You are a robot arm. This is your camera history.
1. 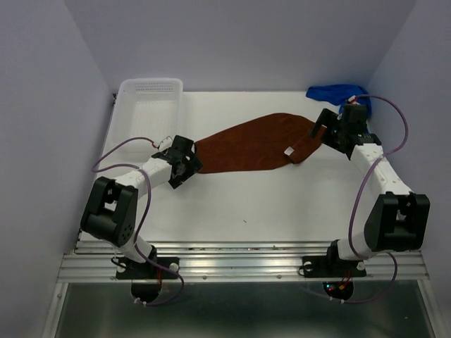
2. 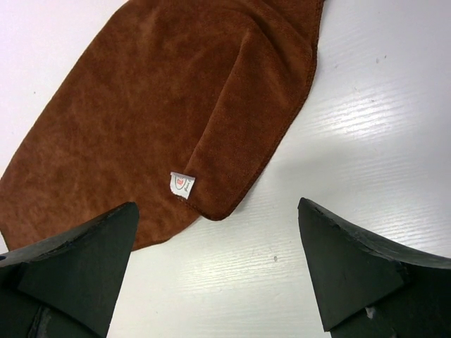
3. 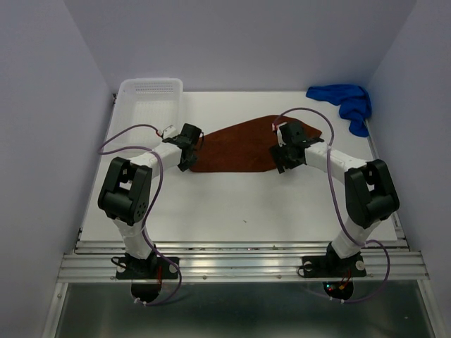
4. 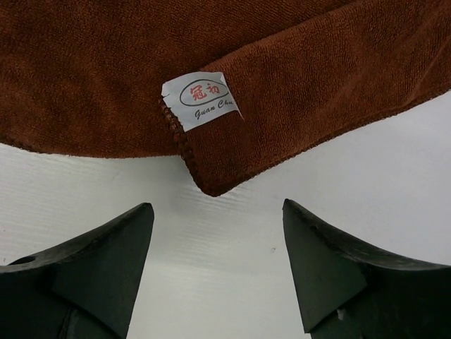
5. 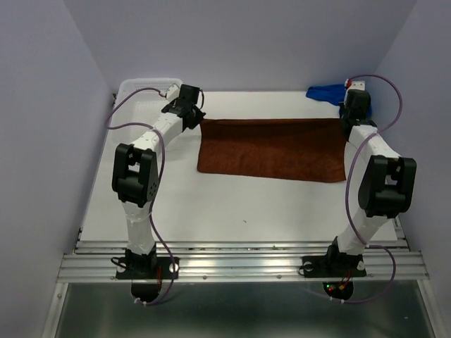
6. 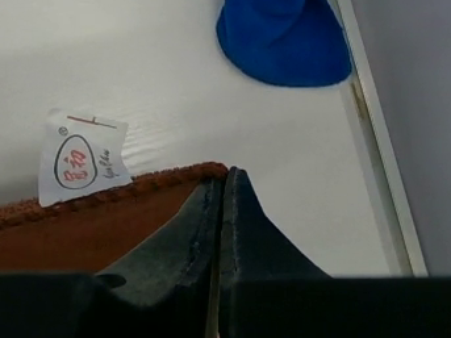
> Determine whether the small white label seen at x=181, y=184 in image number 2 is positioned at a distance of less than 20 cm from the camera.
Nope
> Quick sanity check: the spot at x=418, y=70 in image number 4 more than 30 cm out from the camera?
Nope
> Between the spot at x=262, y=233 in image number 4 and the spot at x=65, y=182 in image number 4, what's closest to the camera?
The spot at x=65, y=182 in image number 4
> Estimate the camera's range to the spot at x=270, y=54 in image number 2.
25.6 cm
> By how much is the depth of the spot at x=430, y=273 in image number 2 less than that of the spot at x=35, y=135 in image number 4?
9.1 cm
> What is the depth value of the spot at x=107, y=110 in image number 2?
34.3 cm
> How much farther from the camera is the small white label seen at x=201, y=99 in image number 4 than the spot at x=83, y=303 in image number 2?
5.7 cm
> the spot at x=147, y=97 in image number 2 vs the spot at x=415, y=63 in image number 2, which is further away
The spot at x=147, y=97 in image number 2
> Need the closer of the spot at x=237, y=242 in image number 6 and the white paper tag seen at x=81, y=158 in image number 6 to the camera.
The spot at x=237, y=242 in image number 6
